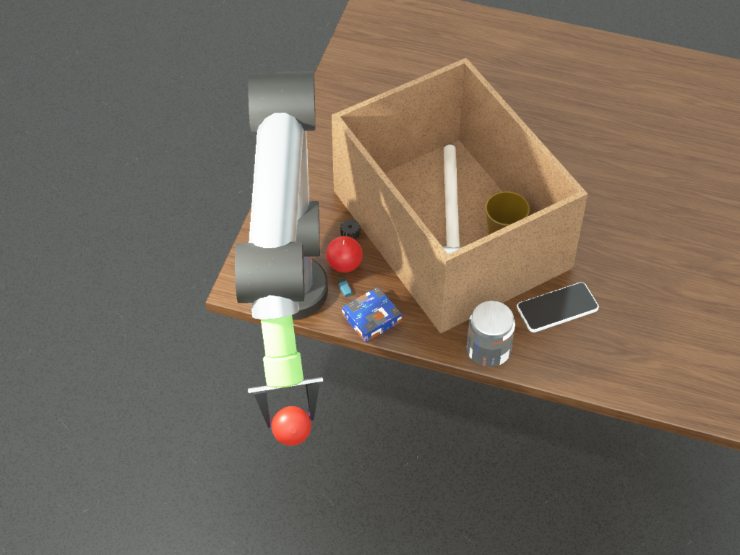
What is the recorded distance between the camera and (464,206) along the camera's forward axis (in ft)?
8.885

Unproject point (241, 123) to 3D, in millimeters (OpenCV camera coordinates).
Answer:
(-349, -419, 3716)

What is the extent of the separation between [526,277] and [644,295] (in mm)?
233

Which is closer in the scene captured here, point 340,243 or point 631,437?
point 340,243

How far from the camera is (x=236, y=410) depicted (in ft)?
10.412

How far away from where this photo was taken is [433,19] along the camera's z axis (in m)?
3.033

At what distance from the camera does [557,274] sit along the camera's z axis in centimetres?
260.5

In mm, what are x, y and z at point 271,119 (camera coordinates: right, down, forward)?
(-163, -262, 2266)

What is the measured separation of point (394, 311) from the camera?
2525mm

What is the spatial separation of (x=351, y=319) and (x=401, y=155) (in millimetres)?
407

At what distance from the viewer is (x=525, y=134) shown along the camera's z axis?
253.6 cm

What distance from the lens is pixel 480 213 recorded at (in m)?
2.697

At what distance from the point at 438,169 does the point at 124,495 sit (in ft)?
3.343

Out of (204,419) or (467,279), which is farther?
(204,419)

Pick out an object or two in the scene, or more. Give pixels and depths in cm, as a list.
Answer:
- cup (505, 210): 265.5 cm
- jar (491, 333): 240.3 cm

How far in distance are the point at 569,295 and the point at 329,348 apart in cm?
85.8

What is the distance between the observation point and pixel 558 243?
8.272 ft

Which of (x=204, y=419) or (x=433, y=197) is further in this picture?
(x=204, y=419)
